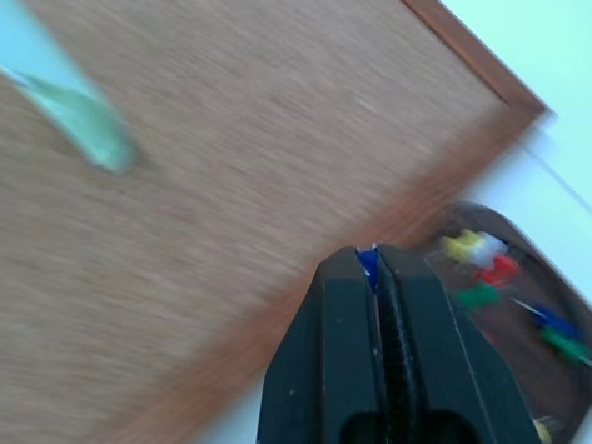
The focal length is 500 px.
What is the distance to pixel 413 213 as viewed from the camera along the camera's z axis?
184mm

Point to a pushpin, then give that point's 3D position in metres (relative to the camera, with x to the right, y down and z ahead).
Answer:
(363, 259), at (0.013, 0.007, 0.091)

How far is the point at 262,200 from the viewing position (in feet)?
0.562

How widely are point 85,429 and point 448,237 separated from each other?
0.135 m

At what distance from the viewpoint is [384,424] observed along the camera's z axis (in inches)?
2.38

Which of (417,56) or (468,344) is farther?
(417,56)

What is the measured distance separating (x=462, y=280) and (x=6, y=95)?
0.169 meters

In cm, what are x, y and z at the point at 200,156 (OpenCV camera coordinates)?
(-3.3, -2.3, 17.2)

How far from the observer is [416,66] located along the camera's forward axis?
21.8 cm

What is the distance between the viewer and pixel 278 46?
0.660ft

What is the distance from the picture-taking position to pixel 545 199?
219 mm

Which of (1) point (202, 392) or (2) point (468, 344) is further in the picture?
(1) point (202, 392)

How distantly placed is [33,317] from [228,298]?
0.054 meters

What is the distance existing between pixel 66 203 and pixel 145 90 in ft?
0.165

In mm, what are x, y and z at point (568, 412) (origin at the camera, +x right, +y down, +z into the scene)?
(96, 67, 168)

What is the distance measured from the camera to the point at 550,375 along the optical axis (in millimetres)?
172

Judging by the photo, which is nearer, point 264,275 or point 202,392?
point 202,392

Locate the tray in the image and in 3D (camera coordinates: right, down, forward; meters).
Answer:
[572, 400], at (0.099, 0.064, 0.170)

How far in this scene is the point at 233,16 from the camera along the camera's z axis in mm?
201
